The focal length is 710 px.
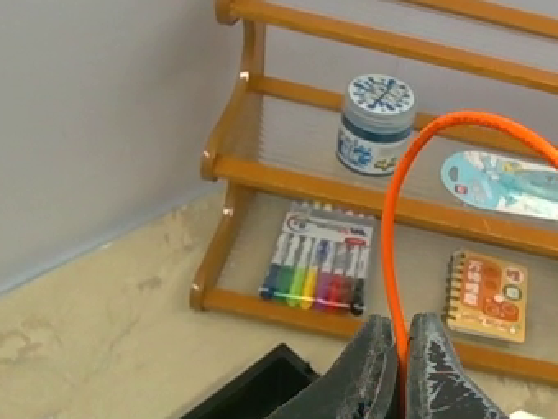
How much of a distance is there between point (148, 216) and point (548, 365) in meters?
0.45

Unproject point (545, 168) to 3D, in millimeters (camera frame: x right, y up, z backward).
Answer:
(257, 40, -648)

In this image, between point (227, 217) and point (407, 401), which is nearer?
point (407, 401)

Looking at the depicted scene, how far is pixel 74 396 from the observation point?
0.66 m

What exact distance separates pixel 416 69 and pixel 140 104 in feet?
0.87

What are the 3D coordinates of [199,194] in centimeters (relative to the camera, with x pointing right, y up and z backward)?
(-8.3, 1.6, -83.1)

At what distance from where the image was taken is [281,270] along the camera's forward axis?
71.8 cm

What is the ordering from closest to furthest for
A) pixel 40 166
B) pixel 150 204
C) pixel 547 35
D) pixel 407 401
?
pixel 407 401, pixel 547 35, pixel 40 166, pixel 150 204

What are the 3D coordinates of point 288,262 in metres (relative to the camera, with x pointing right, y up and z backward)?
(0.012, -0.053, -0.724)

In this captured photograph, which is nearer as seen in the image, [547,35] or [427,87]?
[547,35]

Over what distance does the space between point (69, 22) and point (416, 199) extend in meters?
0.31

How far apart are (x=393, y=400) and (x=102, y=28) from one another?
0.58m

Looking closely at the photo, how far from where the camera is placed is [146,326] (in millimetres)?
709

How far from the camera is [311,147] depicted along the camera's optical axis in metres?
0.67

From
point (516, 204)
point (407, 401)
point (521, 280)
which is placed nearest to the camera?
point (407, 401)

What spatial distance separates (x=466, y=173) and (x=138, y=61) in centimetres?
31.1

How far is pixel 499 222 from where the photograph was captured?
1.977 feet

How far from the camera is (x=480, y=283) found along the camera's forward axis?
28.33 inches

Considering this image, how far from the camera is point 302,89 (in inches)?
28.19

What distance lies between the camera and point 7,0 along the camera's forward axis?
558mm

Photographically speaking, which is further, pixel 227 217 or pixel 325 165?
pixel 227 217

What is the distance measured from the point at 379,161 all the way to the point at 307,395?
0.54 m

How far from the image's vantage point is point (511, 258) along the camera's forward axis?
2.494ft
